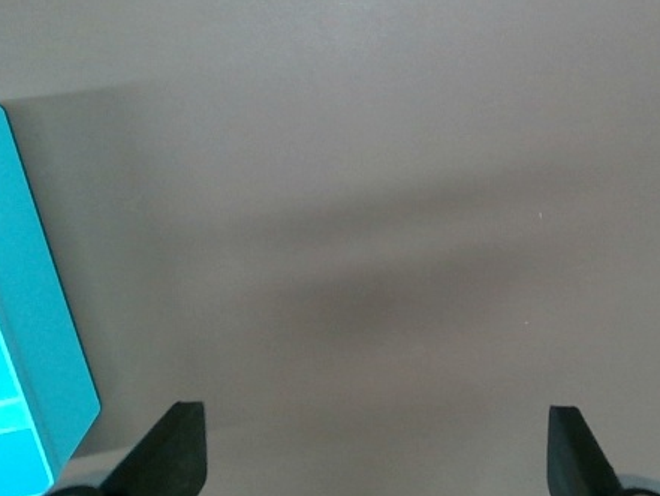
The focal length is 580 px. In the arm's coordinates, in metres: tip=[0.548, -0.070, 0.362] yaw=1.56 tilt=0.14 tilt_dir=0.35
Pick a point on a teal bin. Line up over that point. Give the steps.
Teal bin: pixel (41, 379)
Where the gripper would land: (383, 175)
Error right in the picture ≈ -0.280 m
Error up in the picture ≈ -0.144 m
Picture right, in the arm's axes = (cos(yaw), sin(yaw)) = (cos(1.56), sin(1.56)) = (0.011, 1.000)
Picture up, in the arm's axes = (-sin(yaw), cos(yaw)) = (-1.000, 0.011)
Move = error right * picture right + error up * picture up = -0.280 * (0.011, 1.000) + (-0.144) * (-1.000, 0.011) = (0.141, -0.282) m
Goal = tip + move = (0.548, -0.070) + (0.141, -0.282) = (0.689, -0.352) m
Length of the move = sqrt(0.141^2 + (-0.282)^2) = 0.315 m
Lined up before the move (within 0.02 m)? 0.315 >= 0.02, so no
